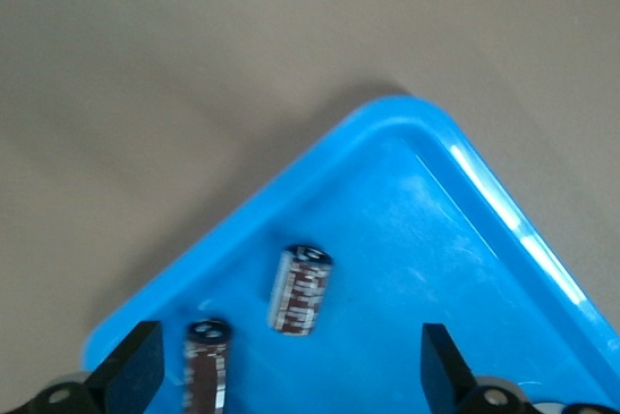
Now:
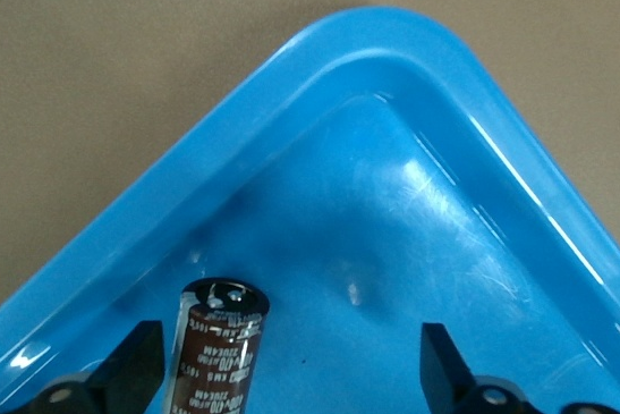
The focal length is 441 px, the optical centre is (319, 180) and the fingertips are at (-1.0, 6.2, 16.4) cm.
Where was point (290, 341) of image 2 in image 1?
[342, 286]
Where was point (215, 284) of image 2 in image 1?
[300, 248]
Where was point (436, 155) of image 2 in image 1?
[436, 175]
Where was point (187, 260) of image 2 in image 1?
[283, 234]
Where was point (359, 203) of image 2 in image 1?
[389, 203]
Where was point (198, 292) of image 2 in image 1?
[292, 251]
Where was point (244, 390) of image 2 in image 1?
[318, 310]
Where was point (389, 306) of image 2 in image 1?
[404, 268]
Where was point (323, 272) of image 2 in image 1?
[364, 244]
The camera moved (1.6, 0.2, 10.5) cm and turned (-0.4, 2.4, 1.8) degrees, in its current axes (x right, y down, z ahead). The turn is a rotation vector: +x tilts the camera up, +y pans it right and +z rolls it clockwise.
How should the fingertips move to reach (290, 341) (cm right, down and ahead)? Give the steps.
In image 1: (342, 286)
Lens distortion: small
Corrected for the turn = (342, 286) rotated by (0.4, -2.4, -1.8) degrees = (327, 282)
Shift in y = 282 − 341 = -59 px
Pixels from centre = 282 − 180 = 102 px
Depth = (focal length × move down − pixels from centre × move ahead) / shift = (441 × 0.2 − 102 × 10.5) / (-59) = (88.2 − 1071) / (-59) = -982.8 / (-59) = 16.7 cm
Right of the camera = (x − centre x) × depth / focal length = (290 − 319) × 16.7 / 441 = -1.1 cm
Down from the camera = (y − centre y) × depth / focal length = (341 − 180) × 16.7 / 441 = 6.1 cm
From the fingertips = (right, down, depth) − fingertips = (-1.1, 6.1, 16.7) − (-1.0, 6.2, 16.4) = (-0.1, -0.1, 0.3) cm
Between the fingers? yes
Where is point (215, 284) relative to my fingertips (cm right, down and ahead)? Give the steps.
In image 1: (300, 248)
Lens distortion: small
Corrected for the turn = (300, 248) rotated by (0.4, -2.4, -1.8) degrees = (284, 246)
Shift in x = 284 − 215 = 69 px
Pixels from centre = 284 − 319 = -35 px
Depth = (focal length × move right − pixels from centre × move ahead) / shift = (441 × 1.6 − (-35) × 10.5) / 69 = (705.6 − (-367.5)) / 69 = 1073.1 / 69 = 15.6 cm
Right of the camera = (x − centre x) × depth / focal length = (215 − 319) × 15.6 / 441 = -3.7 cm
Down from the camera = (y − centre y) × depth / focal length = (284 − 180) × 15.6 / 441 = 3.7 cm
From the fingertips = (right, down, depth) − fingertips = (-3.7, 3.7, 15.6) − (-1.0, 6.2, 16.4) = (-2.7, -2.5, -0.8) cm
Between the fingers? no
